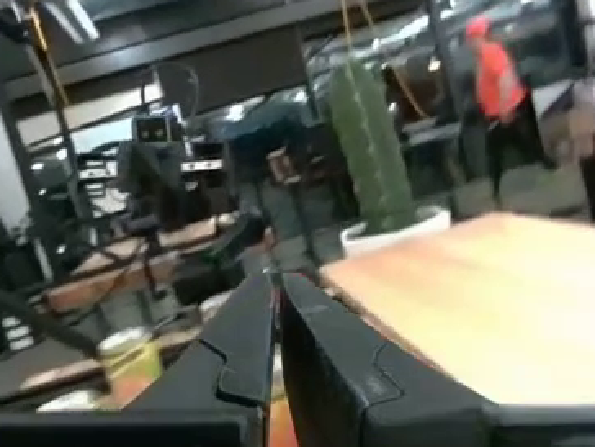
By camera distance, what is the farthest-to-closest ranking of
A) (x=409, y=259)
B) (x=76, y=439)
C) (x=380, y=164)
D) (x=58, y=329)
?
(x=58, y=329) → (x=380, y=164) → (x=409, y=259) → (x=76, y=439)

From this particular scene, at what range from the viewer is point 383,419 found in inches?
2.31

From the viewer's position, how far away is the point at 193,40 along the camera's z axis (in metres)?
4.38

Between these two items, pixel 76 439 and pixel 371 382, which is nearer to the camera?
pixel 76 439

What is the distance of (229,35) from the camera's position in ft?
14.55

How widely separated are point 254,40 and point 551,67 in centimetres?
268.5

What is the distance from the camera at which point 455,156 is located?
484.2cm

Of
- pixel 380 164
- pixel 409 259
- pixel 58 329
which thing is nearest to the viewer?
pixel 409 259

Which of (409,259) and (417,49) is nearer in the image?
(409,259)

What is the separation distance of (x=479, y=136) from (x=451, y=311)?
479.8 cm

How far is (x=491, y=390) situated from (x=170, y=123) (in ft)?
1.68

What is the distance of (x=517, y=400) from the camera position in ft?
0.76

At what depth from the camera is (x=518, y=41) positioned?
495.3 cm

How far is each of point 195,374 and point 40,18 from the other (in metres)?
4.49

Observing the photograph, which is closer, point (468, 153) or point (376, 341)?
point (376, 341)

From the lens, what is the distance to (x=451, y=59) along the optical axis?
190.53 inches

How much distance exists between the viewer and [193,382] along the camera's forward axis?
63mm

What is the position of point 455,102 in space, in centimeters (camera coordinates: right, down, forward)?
(136.7, -106.6, 487.4)

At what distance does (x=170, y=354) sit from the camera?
0.78 m

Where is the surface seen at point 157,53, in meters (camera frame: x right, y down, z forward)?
(-1.165, -1.415, 4.323)

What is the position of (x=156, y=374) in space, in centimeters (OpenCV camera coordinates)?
(-17.0, 18.0, 62.9)

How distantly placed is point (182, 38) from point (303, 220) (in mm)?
1835
